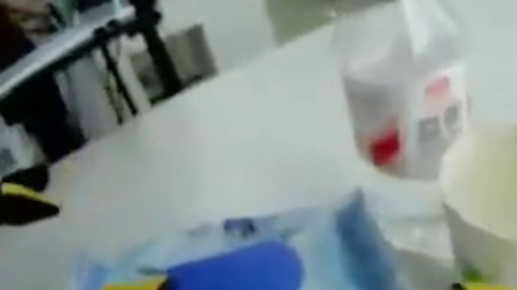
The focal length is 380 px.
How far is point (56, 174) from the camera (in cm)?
43.2
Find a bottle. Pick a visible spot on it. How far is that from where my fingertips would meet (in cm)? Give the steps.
Where the fingertips would meet: at (338, 273), depth ~ 12.8 cm
Bottle: at (398, 34), depth ~ 14.6 cm
Ahead = object depth - fingertip depth = 14.6 - 12.8 = 1.8 cm
Right of the fingertips ~ 2.5 cm
Down from the fingertips ~ -8.9 cm
Straight-line distance = sqrt(ahead**2 + right**2 + down**2) = sqrt(1.8**2 + 2.5**2 + (-8.9)**2) = 9.4 cm
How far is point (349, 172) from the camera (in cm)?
28.7
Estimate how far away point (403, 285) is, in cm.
15.4
